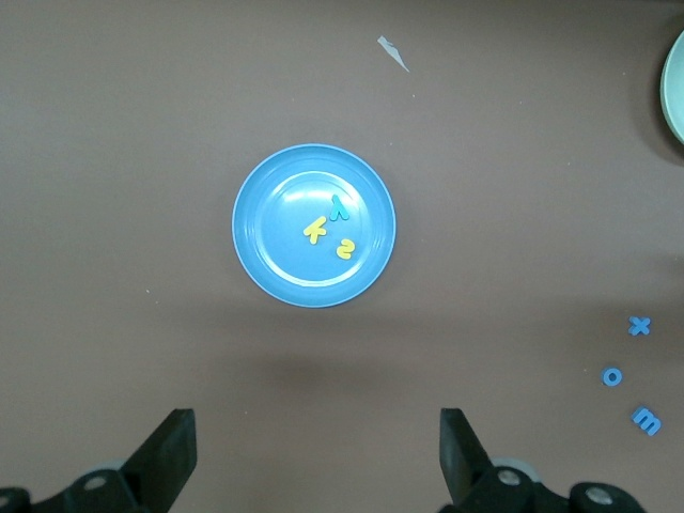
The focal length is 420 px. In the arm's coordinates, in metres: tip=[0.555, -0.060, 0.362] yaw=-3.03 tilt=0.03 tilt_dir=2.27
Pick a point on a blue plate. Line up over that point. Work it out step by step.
Blue plate: at (314, 223)
Where the gripper would land: (332, 277)
Offset right in the image ≈ -0.020 m
Offset up in the image ≈ 0.068 m
Image right, in the arm's axes = (cos(yaw), sin(yaw)) = (cos(-3.03), sin(-3.03)) = (-0.994, -0.111)
Image up, in the arm's axes = (-sin(yaw), cos(yaw)) = (0.111, -0.994)
Move = offset right × image right + offset up × image up = -0.020 × (-0.994, -0.111) + 0.068 × (0.111, -0.994) = (0.027, -0.065) m
Goal = tip + move = (0.555, -0.060) + (0.027, -0.065) = (0.582, -0.125) m
Length of the move = √(0.027² + (-0.065)²) = 0.070 m
Lined up already (within 0.02 m)? 0.070 ≥ 0.02, so no
